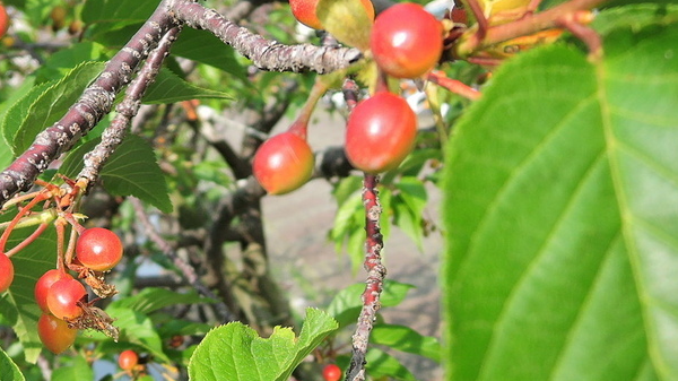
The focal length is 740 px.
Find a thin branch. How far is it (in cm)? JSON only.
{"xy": [261, 44], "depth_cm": 14.6}
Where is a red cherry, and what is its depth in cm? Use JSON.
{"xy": [381, 133], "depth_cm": 11.3}
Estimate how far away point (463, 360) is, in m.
0.091
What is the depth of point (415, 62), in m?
0.106
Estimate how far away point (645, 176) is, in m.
0.093
